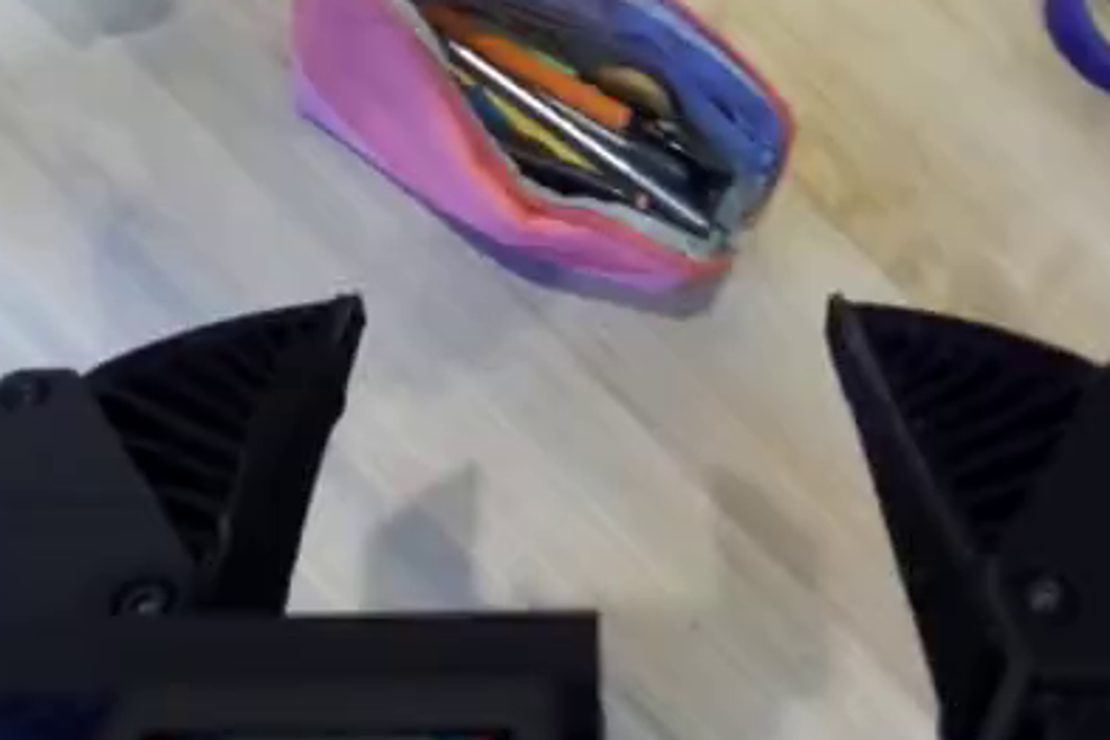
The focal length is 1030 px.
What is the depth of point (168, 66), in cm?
48.2
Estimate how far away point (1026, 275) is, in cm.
51.0
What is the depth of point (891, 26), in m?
0.54
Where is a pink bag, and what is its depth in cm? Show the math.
Position in the image: (382, 97)
Edge pixels: (294, 38), (783, 166)
Size in the image = √((783 - 294)² + (166 - 38)²) = 505 px
Real size ≈ 22.0 cm
Depth = focal length · real size / size in the image = 1030 · 22.0 / 505 = 44.9 cm
